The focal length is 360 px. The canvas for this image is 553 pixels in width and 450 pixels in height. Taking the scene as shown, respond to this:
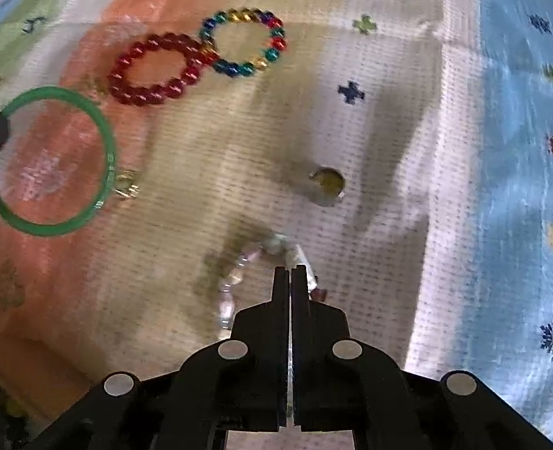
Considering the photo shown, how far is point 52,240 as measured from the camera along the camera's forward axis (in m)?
0.20

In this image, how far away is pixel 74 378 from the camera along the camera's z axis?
0.17 meters

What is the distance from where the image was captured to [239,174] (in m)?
0.20

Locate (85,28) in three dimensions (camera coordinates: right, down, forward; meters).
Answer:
(-0.177, -0.172, 0.259)

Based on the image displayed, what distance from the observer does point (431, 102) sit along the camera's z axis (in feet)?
0.63

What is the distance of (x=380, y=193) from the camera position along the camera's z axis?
18.2 cm

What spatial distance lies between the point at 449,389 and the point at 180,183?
0.17m

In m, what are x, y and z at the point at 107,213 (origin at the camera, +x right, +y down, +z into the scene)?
(-0.102, -0.005, 0.202)

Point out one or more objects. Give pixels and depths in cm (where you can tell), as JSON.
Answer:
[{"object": "small trinket", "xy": [126, 185], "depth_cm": 20.6}, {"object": "pale bracelet", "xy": [238, 271]}]

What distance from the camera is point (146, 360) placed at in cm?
17.4

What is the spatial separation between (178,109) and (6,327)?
0.19 meters

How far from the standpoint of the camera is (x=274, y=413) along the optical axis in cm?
7.1

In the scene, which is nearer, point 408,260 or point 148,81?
point 408,260

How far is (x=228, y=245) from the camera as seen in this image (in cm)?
18.7

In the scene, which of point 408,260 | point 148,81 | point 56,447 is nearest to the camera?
point 56,447

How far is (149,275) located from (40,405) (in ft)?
0.38

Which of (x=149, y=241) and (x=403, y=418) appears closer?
(x=403, y=418)

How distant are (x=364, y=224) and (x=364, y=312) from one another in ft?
0.14
